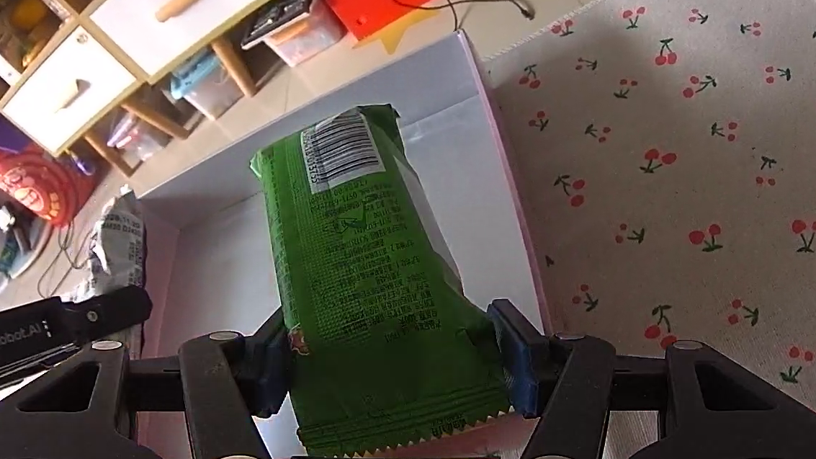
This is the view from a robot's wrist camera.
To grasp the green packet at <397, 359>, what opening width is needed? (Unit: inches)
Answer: 1.5 in
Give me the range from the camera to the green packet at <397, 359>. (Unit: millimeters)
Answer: 107 mm
